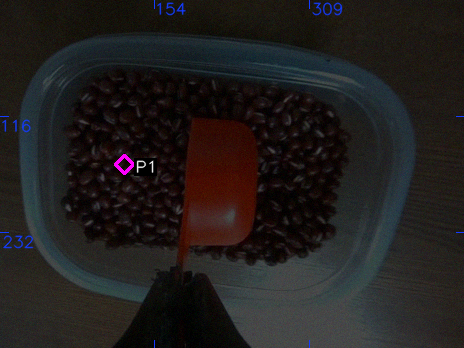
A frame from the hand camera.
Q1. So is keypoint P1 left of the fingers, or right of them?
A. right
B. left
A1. B

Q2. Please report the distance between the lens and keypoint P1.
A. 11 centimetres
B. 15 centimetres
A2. B

